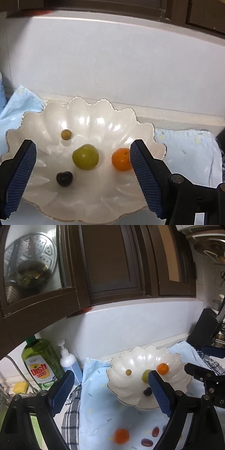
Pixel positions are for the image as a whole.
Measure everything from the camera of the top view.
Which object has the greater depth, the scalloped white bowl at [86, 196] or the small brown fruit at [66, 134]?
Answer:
That would be the small brown fruit.
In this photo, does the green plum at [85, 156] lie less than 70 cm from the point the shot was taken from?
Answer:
Yes
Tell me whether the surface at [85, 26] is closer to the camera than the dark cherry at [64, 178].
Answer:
No
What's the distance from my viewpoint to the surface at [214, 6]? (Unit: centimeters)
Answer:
Around 33.9 cm.
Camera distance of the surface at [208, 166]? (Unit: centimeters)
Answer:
Maybe 36.3 cm.
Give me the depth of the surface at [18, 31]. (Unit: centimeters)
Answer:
Estimated at 33.0 cm.
